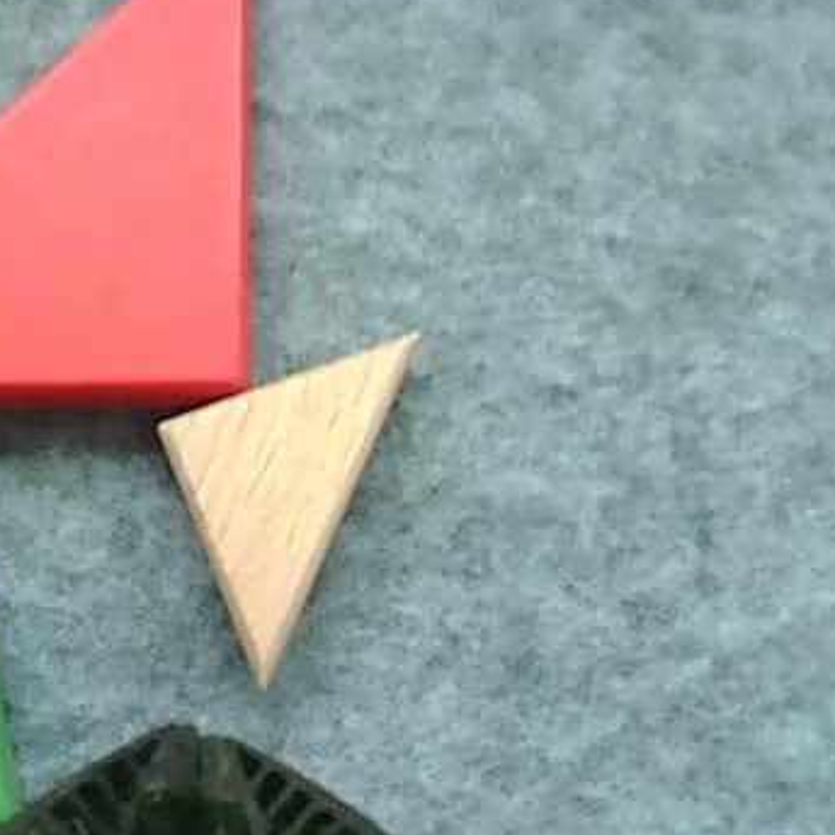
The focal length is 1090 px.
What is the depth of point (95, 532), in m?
0.141
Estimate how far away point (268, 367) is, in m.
0.144
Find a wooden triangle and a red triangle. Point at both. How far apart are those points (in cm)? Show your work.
Wooden triangle: at (273, 457), depth ≈ 13.1 cm
Red triangle: at (66, 268), depth ≈ 13.6 cm
Gap in the image plane ≈ 3.5 cm
Depth gap = 13.6 − 13.1 = 0.5 cm
Distance = √(gap in the image plane² + depth gap²) = √(3.5² + 0.5²) = 3.5 cm
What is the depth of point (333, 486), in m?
0.131
